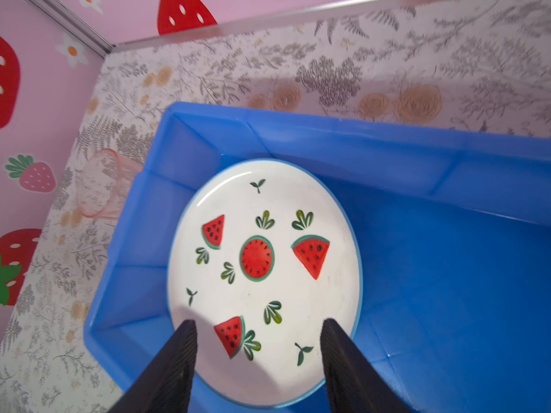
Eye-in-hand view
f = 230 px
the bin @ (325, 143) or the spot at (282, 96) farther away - the spot at (282, 96)
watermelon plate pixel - (254, 257)
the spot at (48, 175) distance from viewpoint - 50.1 centimetres
